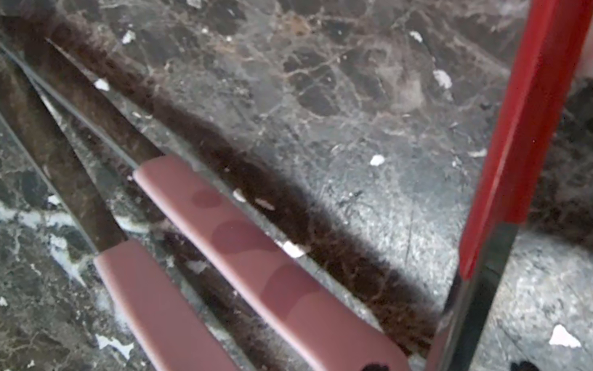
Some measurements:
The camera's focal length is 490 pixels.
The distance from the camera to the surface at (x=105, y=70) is 18.3 centimeters.
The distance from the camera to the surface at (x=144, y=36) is 16.9 centimeters.
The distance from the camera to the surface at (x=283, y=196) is 15.7 centimeters.
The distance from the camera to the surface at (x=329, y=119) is 14.0 centimeters.
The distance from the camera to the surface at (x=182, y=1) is 15.7 centimeters.
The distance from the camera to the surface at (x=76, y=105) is 18.6 centimeters.
